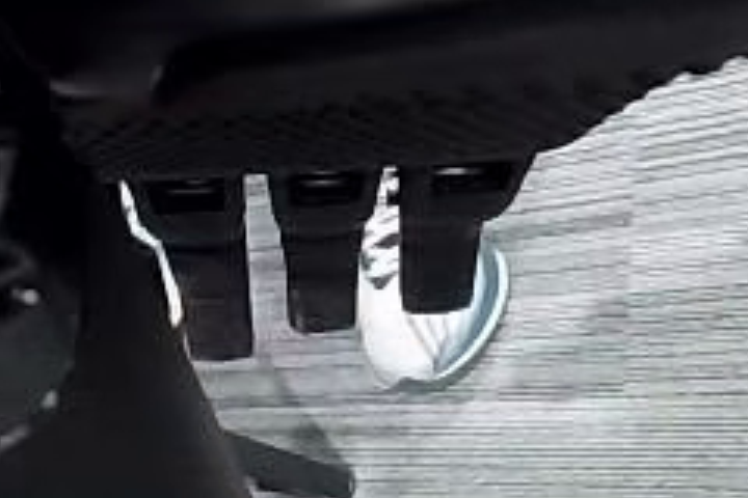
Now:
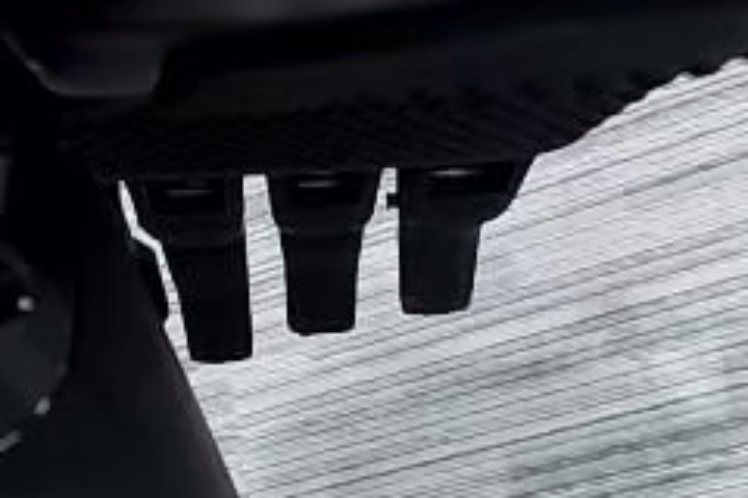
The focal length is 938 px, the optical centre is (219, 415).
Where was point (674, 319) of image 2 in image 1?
out of view
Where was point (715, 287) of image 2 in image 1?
out of view
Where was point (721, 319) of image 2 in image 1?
out of view
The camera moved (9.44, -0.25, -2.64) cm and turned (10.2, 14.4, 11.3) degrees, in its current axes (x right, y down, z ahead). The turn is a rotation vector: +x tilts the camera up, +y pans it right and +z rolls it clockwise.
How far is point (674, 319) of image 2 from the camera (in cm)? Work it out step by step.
In image 1: out of view, so can't triangulate
Depth ~ 61.5 cm
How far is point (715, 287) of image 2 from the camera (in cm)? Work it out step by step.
In image 1: out of view, so can't triangulate
Depth ~ 61.1 cm
